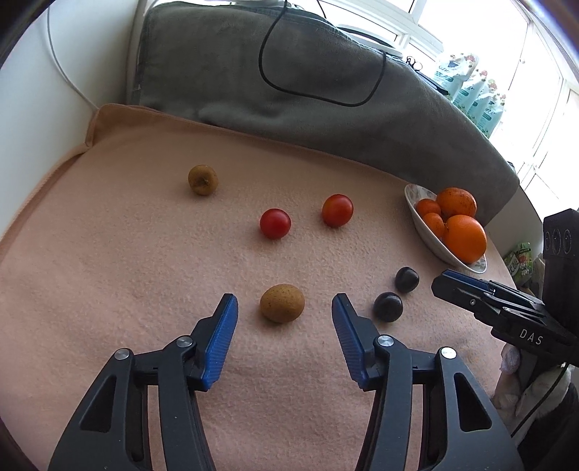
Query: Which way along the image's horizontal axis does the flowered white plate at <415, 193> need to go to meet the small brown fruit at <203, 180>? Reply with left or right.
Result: Left
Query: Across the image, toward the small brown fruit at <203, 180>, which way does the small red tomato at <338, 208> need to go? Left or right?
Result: Left
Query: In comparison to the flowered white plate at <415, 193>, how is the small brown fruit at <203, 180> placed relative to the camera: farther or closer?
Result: Closer
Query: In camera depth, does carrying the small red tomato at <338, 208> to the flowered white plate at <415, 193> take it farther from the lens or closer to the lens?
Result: Farther
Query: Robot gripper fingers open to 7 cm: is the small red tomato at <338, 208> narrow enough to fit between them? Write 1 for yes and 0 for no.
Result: 1
